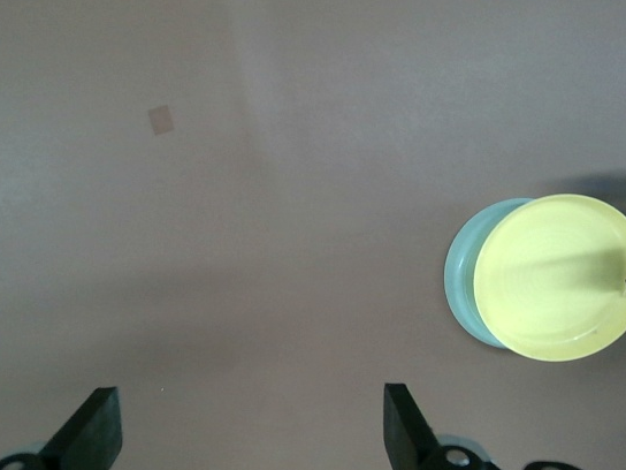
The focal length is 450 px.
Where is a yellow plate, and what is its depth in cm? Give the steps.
Location: (558, 259)
Endpoints: (560, 195), (560, 359)
Size in the image = 359 - 195 = 164 px
Physical size ≈ 16.7 cm
Distance from the camera = focal length · physical size / size in the image = 450 · 16.7 / 164 = 45.8 cm
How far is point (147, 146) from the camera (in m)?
0.509
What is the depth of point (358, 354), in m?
0.533
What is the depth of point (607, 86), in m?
0.508
